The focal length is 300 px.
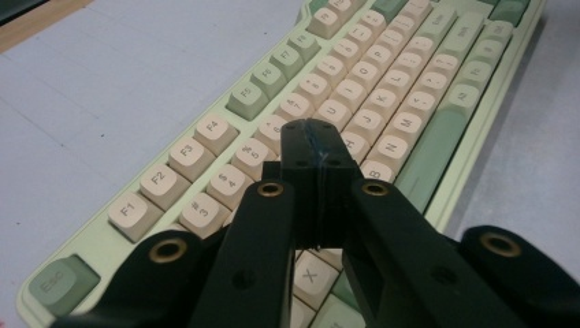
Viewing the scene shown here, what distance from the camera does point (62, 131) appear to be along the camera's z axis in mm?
216

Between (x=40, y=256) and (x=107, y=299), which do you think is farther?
(x=40, y=256)

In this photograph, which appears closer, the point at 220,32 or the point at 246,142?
the point at 246,142

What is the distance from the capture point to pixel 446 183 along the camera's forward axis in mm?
146

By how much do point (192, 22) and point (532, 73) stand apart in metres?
0.284

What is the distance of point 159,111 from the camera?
8.65 inches

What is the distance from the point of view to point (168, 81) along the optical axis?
0.779 ft

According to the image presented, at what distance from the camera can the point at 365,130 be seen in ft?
0.517

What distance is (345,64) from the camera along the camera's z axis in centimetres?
18.4

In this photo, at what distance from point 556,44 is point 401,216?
26.0 centimetres

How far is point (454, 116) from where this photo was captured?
0.526ft

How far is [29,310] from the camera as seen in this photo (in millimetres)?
122

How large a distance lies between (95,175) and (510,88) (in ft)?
0.945

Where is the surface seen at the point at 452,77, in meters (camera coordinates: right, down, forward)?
(0.100, -0.053, 0.180)

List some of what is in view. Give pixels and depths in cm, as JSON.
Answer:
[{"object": "keyboard", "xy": [402, 82], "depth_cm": 17.3}]

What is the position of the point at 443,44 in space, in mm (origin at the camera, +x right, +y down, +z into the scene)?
(100, -77, 191)

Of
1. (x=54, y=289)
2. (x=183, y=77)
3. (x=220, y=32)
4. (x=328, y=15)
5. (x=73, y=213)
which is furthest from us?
(x=220, y=32)

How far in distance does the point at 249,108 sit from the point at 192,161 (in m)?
0.044
